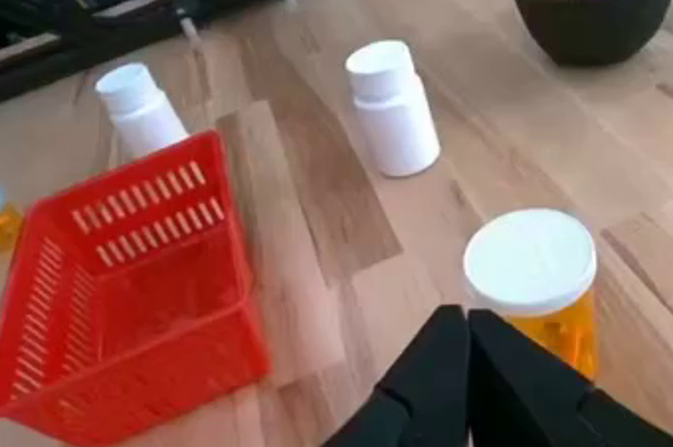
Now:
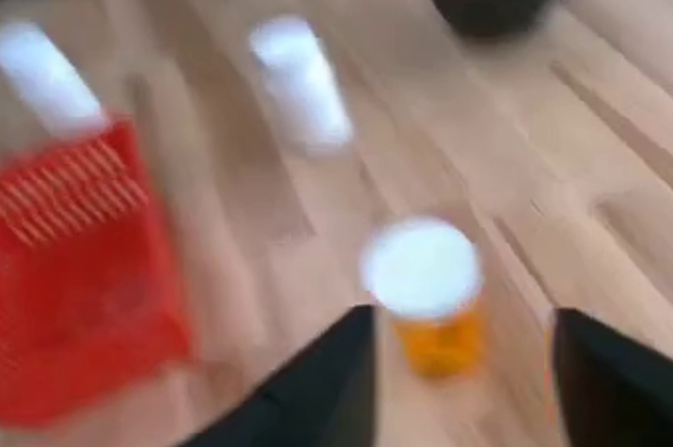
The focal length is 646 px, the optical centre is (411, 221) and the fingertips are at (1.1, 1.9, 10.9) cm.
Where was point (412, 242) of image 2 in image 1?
[521, 228]
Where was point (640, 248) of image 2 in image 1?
out of view
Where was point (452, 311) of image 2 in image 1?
[567, 307]
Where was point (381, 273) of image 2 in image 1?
[481, 267]
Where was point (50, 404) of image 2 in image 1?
[113, 421]
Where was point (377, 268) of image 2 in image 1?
[476, 262]
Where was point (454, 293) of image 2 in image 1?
[570, 286]
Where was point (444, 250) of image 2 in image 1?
[559, 237]
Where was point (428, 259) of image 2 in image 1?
[539, 247]
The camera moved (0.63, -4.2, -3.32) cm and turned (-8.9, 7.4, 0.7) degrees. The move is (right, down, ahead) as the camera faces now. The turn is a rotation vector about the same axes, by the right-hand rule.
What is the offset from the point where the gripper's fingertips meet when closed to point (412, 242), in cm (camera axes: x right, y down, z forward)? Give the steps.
Match in image 1: (521, 228)
Lens distortion: small
Corrected for the turn = (521, 228) rotated by (8.9, -7.4, -0.7) degrees = (437, 127)
Shift in y = 127 - 242 = -115 px
Pixels from centre = 127 - 221 = -94 px
Depth = (focal length × move down - pixels from centre × move ahead) / shift = (646 × (-4.2) - (-94) × (-3.32)) / (-115) = (-2713.2 - 312.08) / (-115) = -3025.28 / (-115) = 26.3 cm
Right of the camera = (x - centre x) × depth / focal length = (412 - 411) × 26.3 / 646 = 0.0 cm
Down from the camera = (y - centre y) × depth / focal length = (242 - 221) × 26.3 / 646 = 0.9 cm
From the fingertips = (right, down, depth) - fingertips = (0.0, 0.9, 26.3) - (1.1, 1.9, 10.9) = (-1.1, -1.0, 15.4) cm
Would closing now pinch that exact spot? no
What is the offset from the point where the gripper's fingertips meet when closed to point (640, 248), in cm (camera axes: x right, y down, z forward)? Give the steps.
Match in image 1: out of view, so can't triangulate
Depth ≈ 31.8 cm
Right of the camera = (x - centre x) × depth / focal length = (640 - 411) × 31.8 / 646 = 11.3 cm
Down from the camera = (y - centre y) × depth / focal length = (248 - 221) × 31.8 / 646 = 1.3 cm
From the fingertips = (right, down, depth) - fingertips = (11.3, 1.3, 31.8) - (1.1, 1.9, 10.9) = (10.2, -0.6, 20.9) cm
Would closing now pinch that exact spot? no
